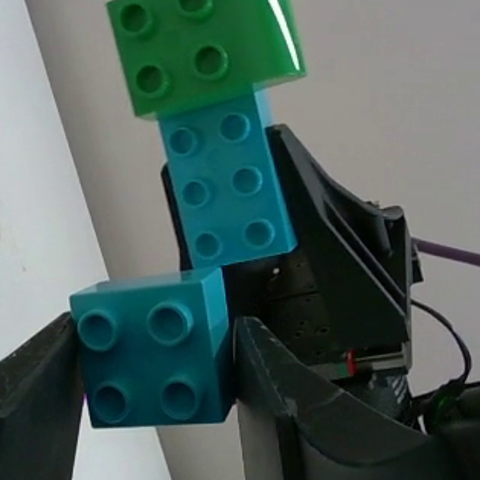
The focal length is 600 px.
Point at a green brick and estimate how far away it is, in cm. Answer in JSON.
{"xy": [208, 35], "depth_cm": 15.4}
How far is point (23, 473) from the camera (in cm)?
9.3
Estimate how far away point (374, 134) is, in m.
0.636
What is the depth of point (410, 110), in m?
0.627
